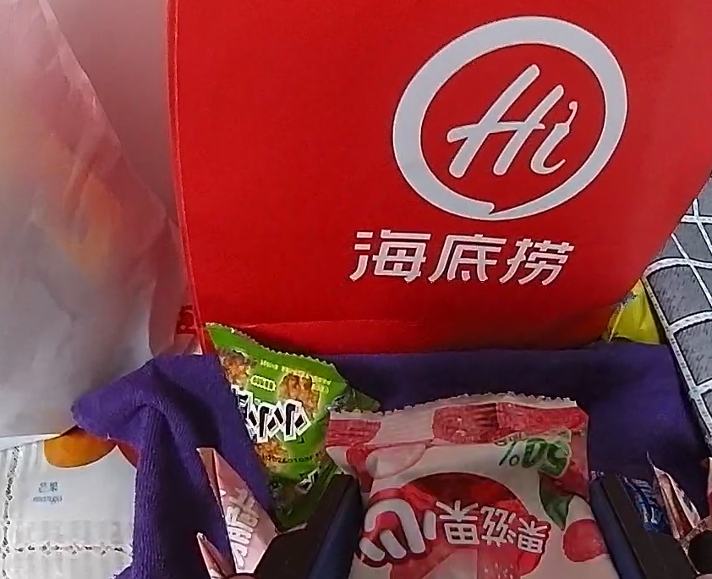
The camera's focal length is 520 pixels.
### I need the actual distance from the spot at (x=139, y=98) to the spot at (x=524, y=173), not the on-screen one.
198 millimeters

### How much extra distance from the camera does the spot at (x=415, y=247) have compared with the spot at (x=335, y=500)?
104 millimeters

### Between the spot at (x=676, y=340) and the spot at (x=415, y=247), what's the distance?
169 millimeters

